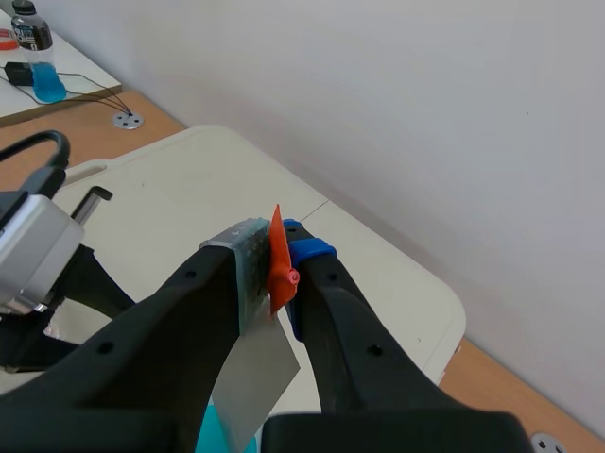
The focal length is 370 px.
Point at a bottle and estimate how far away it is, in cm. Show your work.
Location: (32, 30)
Opposite edges: (24, 54), (51, 45)
Apparent size = √((51 - 24)² + (54 - 45)²) = 28 px
Real size ≈ 6.5 cm
Depth = focal length × real size / apparent size = 370 × 6.5 / 28 = 85.9 cm
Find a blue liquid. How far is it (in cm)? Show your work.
Location: (49, 89)
Opposite edges: (47, 64), (50, 102)
Apparent size = √((50 - 47)² + (102 - 64)²) = 38 px
Real size ≈ 9.0 cm
Depth = focal length × real size / apparent size = 370 × 9.0 / 38 = 87.6 cm
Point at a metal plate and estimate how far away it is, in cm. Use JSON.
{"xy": [123, 122], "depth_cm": 94.3}
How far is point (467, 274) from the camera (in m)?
0.672
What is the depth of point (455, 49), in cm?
50.0
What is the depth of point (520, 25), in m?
0.444
